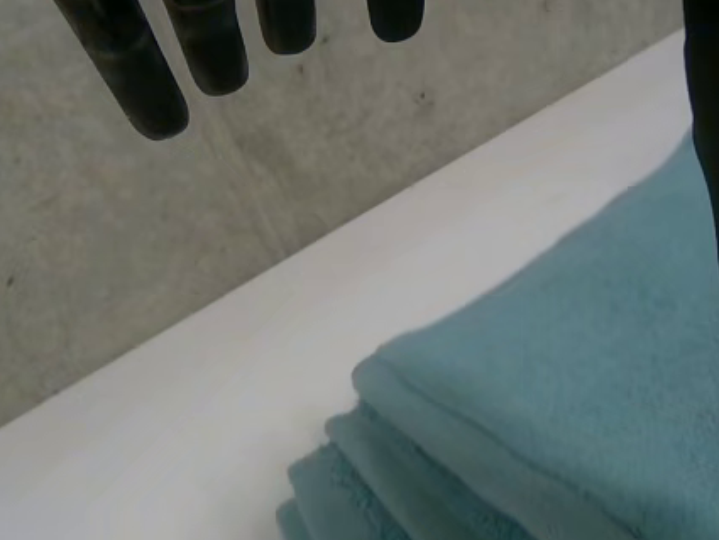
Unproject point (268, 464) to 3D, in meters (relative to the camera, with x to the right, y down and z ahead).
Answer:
(-0.055, 0.119, 0.412)

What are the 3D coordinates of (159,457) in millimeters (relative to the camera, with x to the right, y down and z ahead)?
(-132, 125, 452)

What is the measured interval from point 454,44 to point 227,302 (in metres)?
0.362

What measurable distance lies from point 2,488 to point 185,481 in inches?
6.08

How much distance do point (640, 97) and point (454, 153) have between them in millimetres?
213

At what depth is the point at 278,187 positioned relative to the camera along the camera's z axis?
645mm

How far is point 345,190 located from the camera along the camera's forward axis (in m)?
0.674

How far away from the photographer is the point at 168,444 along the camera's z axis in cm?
46.3

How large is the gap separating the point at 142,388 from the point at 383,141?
0.333 meters

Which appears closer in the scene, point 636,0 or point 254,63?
point 254,63

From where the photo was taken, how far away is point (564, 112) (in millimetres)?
739

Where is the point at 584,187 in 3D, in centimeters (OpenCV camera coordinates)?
(20.1, -7.4, 57.8)

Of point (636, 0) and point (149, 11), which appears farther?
point (636, 0)

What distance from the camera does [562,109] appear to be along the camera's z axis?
750 mm

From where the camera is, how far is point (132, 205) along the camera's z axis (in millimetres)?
592

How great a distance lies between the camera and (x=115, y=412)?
520mm

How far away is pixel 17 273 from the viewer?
56.1cm

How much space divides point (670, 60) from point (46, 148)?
67.5 centimetres

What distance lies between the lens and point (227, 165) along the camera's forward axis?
0.623 meters

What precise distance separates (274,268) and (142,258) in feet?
0.387

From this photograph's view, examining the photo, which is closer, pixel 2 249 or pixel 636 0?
pixel 2 249
